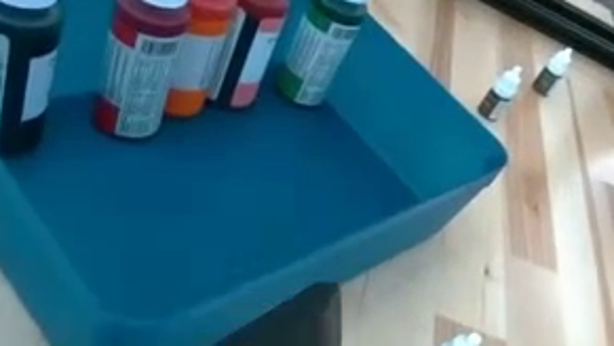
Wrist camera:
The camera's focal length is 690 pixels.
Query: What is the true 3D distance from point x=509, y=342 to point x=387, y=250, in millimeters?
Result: approximately 96 millimeters
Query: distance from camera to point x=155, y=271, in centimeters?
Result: approximately 34 centimeters
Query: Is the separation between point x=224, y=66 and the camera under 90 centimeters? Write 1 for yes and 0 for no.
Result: 1
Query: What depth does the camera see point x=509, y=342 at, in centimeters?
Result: approximately 38 centimeters
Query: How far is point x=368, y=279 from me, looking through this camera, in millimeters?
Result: approximately 381 millimeters
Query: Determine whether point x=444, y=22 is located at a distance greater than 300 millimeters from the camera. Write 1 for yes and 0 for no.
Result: 1
